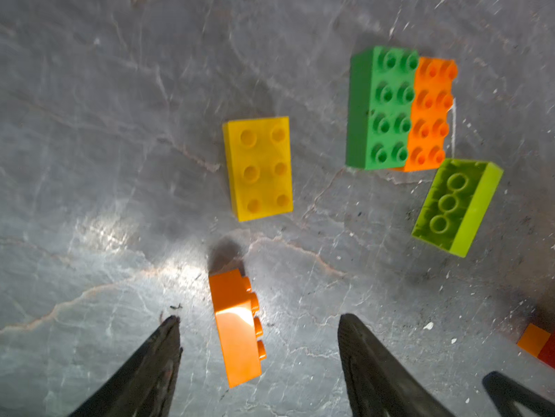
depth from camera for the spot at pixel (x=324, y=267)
It's about 17.8cm away.
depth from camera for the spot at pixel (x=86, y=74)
It's about 9.8cm away.
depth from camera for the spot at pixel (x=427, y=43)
It's about 16.4cm away.
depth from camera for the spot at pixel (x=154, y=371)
It's about 7.8cm away.
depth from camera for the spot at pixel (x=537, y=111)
It's about 22.8cm away.
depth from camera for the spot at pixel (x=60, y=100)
It's about 9.7cm away.
